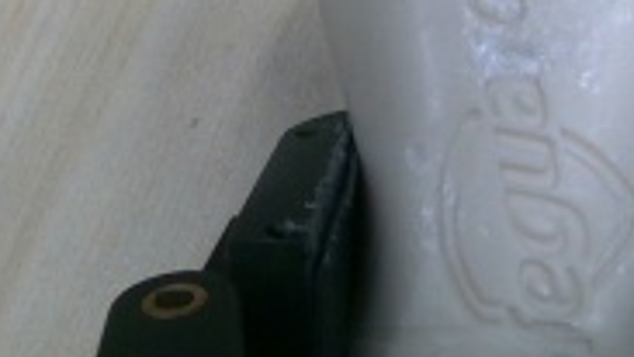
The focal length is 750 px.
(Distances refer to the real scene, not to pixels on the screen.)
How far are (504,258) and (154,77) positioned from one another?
0.276 feet

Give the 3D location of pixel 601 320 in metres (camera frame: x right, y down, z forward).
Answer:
(0.028, 0.014, 0.071)

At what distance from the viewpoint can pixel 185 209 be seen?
135mm

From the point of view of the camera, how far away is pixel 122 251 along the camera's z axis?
13.7cm

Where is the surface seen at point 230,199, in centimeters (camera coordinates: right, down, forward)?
(-1.4, 0.3, 13.3)

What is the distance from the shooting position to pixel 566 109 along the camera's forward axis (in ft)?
0.24

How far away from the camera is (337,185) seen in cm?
8.2

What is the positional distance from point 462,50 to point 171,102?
0.07 metres

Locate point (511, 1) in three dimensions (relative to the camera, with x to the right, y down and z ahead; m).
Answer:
(0.020, -0.018, 0.074)

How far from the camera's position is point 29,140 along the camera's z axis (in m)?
0.14

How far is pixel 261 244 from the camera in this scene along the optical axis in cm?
6.9

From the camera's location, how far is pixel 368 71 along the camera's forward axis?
8.2 centimetres

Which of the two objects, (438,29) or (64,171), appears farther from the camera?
(64,171)

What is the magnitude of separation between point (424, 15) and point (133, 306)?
0.04m

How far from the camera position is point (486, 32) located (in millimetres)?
75

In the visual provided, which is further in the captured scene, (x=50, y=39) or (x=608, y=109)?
(x=50, y=39)

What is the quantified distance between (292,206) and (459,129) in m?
0.02

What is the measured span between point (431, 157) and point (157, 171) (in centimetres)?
7.1

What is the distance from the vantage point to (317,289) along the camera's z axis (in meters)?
0.07

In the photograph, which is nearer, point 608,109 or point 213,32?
point 608,109

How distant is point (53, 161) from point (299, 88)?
0.04 meters
